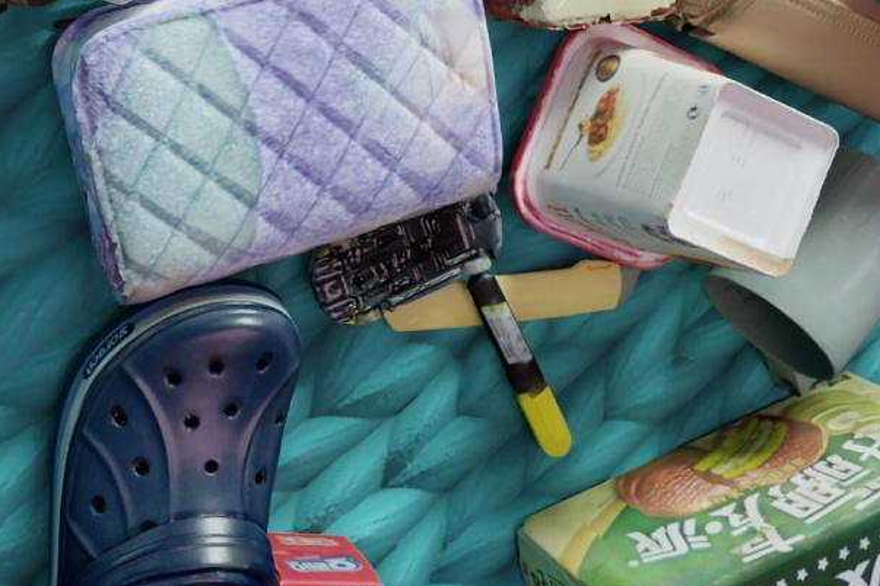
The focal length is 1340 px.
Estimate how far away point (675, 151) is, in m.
0.605
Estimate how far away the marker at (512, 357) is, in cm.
70.5
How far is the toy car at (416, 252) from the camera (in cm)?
66.9
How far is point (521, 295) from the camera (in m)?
0.697
